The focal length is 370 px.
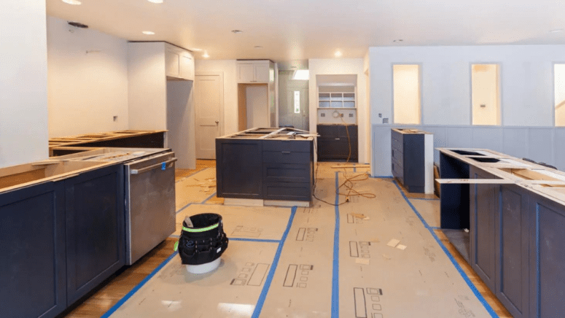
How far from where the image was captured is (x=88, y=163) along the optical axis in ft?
9.11

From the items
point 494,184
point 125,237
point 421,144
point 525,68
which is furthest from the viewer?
point 525,68

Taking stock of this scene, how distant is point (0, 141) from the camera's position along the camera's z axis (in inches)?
93.7

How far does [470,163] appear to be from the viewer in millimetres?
2799

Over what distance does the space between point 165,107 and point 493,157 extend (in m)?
5.54

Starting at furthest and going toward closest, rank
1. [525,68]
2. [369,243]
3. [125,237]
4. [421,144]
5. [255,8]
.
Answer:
[525,68]
[421,144]
[255,8]
[369,243]
[125,237]

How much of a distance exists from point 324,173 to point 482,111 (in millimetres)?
4074

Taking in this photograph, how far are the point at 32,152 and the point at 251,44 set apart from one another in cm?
508

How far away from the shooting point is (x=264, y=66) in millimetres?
9102

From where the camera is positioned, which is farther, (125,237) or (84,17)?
(84,17)

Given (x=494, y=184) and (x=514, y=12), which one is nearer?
(x=494, y=184)

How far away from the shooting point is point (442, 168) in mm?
3711

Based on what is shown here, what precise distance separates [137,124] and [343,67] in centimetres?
481

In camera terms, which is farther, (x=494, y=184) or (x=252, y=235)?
(x=252, y=235)

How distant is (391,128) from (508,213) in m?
5.23

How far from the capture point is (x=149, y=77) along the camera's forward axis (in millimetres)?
6781

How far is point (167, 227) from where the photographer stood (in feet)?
11.4

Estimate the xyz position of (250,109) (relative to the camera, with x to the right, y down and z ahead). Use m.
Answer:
(-0.90, -1.40, 10.28)

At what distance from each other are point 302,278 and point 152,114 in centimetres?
505

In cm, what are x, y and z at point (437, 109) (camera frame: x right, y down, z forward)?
(305, -97, 723)

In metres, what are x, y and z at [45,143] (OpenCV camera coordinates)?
(-1.78, -0.12, 2.76)

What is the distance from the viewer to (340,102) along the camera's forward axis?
9641 millimetres

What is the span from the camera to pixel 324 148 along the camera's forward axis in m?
9.42
